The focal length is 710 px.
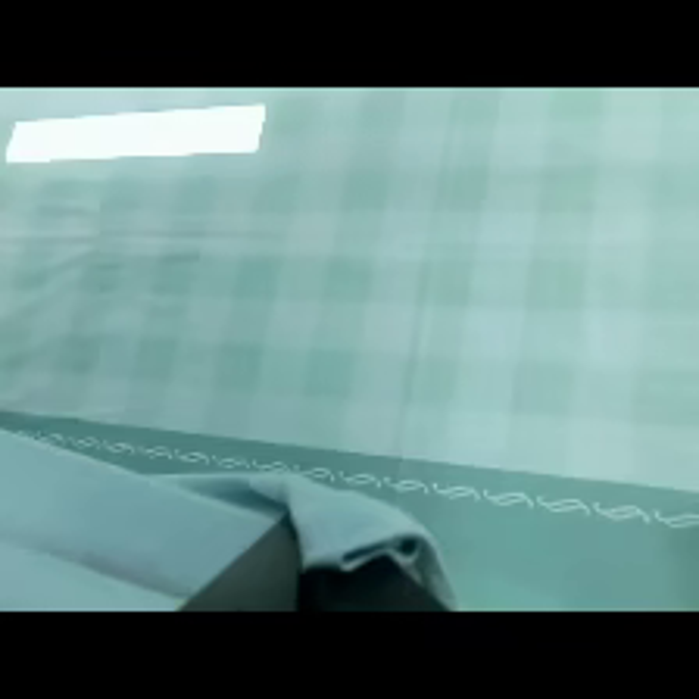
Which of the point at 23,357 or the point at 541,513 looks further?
the point at 23,357

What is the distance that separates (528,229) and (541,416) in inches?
5.76

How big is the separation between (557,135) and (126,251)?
38.1 centimetres

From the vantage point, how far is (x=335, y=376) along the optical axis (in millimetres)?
560

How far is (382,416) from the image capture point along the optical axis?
0.54 metres

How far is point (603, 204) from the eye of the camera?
20.79 inches

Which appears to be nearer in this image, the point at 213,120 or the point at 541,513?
the point at 541,513

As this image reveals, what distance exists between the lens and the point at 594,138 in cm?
54.5

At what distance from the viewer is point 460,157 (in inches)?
22.84

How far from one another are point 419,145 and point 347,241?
4.02 inches

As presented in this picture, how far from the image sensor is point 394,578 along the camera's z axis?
14.5cm

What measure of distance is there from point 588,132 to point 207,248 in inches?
12.66

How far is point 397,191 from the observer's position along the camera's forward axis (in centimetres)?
58.8

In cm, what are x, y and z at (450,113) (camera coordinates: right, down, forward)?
(12.3, -22.9, 59.6)

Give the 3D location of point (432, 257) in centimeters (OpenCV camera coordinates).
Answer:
(10.1, -10.3, 56.1)

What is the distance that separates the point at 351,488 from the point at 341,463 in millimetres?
20

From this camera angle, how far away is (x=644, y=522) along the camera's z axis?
0.46 meters

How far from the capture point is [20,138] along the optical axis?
2.457 ft

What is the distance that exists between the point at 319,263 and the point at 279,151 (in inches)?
4.88

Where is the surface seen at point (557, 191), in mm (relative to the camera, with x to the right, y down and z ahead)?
(192, -149, 543)
